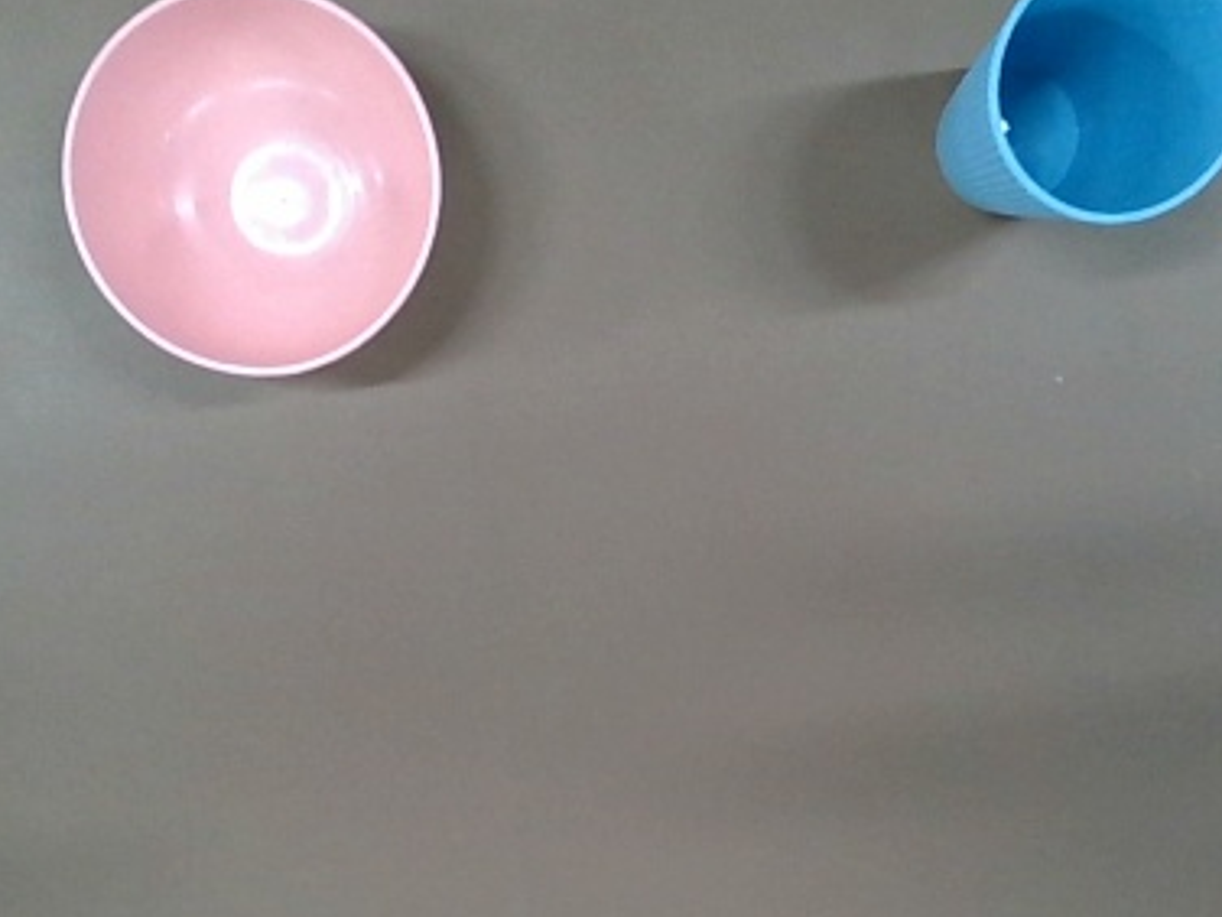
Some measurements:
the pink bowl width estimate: 136 millimetres
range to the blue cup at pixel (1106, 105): 464 millimetres
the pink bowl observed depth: 486 millimetres
